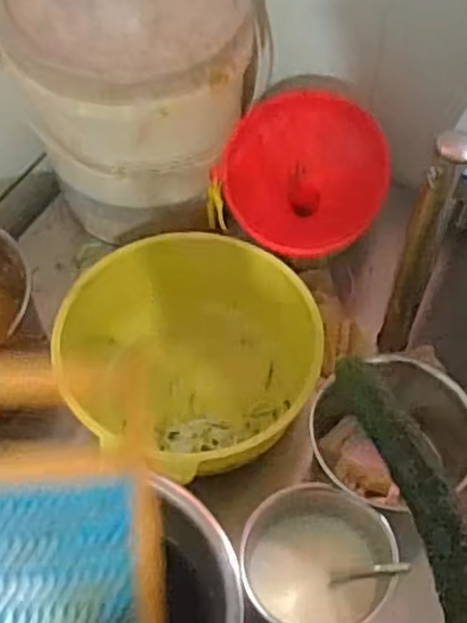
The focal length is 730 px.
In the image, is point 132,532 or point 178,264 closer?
point 132,532

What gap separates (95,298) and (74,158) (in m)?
0.14

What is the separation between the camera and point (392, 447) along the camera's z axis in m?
0.37

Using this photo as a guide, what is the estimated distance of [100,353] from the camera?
31.34 inches

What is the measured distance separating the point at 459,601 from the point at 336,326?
48.3 cm

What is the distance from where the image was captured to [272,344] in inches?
31.80

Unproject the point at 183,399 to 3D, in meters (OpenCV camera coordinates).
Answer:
(-0.052, 0.095, 0.772)

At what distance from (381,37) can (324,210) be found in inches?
7.68

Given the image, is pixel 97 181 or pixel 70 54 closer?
pixel 70 54

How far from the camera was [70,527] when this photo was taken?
1.188ft

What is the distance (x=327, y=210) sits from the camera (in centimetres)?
85.5

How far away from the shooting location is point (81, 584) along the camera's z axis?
1.176 ft

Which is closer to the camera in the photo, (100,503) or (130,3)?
(100,503)

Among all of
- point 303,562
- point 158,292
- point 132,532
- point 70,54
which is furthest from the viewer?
point 158,292

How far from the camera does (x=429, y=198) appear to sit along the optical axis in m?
0.61

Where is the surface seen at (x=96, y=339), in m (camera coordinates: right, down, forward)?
(-0.146, 0.034, 0.794)

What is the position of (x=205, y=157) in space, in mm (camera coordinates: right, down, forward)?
(-28, -158, 817)

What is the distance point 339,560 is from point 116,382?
30.4 centimetres

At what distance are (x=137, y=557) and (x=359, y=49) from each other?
696 mm

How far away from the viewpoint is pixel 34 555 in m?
0.35

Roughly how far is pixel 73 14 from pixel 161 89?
0.387 ft

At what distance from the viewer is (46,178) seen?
944 millimetres

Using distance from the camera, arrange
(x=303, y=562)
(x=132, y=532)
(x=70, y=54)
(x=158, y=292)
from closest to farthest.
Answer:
(x=132, y=532) < (x=303, y=562) < (x=70, y=54) < (x=158, y=292)
